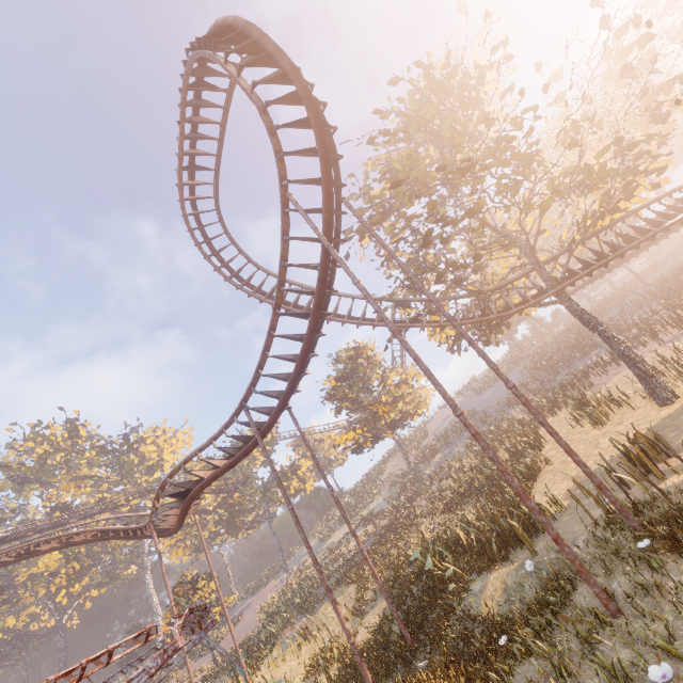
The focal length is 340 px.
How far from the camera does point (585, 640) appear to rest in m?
4.98

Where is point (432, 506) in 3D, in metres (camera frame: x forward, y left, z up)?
(26.08, -6.97, -12.59)

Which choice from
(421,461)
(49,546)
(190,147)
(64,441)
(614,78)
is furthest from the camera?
(64,441)

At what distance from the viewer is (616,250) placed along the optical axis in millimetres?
16875

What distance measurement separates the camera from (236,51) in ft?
35.0

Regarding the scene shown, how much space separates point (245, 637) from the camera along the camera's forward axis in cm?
3109

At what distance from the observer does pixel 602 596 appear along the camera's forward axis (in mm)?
5395

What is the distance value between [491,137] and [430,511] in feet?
82.5

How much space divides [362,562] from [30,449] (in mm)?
60543

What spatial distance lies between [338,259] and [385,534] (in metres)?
25.7

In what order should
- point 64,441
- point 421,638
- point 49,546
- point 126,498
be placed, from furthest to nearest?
1. point 64,441
2. point 126,498
3. point 49,546
4. point 421,638

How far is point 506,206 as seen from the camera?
14.6 metres

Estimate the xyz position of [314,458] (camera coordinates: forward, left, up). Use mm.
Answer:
(13734, 1094, -4700)

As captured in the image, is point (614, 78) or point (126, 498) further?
point (126, 498)

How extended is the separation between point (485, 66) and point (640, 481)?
21268 mm

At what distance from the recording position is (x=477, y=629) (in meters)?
9.29

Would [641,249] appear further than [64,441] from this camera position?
No

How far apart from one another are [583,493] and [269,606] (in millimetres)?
35252

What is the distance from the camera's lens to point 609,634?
5.11m

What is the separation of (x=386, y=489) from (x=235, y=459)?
3721cm

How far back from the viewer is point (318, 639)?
20.5 m

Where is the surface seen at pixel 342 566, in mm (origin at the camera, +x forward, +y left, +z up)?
(29281, -46, -19262)
